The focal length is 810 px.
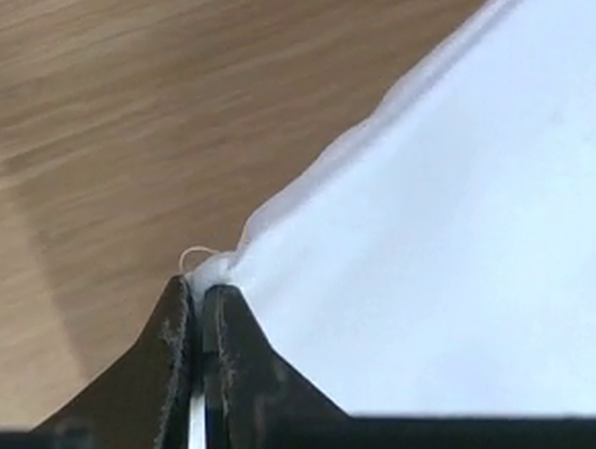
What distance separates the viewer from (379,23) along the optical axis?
0.357m

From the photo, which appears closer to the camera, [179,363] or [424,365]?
[179,363]

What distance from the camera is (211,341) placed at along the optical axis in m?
0.113

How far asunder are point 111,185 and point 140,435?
27.0 centimetres

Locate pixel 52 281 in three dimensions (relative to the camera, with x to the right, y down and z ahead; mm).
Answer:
(-105, 25, 336)

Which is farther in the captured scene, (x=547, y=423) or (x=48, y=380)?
(x=48, y=380)

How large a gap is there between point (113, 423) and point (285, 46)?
11.17 inches

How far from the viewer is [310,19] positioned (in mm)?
348

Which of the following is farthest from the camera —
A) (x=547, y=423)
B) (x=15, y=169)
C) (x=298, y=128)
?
(x=298, y=128)

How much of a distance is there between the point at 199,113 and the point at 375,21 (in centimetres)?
8.8

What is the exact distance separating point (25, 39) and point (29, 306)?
4.41 inches

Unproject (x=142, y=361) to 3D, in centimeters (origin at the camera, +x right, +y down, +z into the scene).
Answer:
(-2.0, 1.7, 10.1)

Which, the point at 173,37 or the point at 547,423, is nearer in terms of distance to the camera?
the point at 547,423

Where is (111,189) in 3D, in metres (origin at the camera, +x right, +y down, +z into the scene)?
(-0.080, -0.015, 0.337)

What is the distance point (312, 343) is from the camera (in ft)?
1.115

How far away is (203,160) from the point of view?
0.346 meters

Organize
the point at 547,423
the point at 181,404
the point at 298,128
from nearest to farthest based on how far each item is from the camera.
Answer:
the point at 547,423
the point at 181,404
the point at 298,128

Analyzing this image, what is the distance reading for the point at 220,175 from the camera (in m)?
0.348

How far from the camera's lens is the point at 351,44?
1.164 feet

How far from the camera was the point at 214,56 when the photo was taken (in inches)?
13.38

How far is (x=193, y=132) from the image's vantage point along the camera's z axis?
13.49 inches

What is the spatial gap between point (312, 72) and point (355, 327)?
111 mm

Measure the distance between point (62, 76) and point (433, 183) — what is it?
0.158 metres
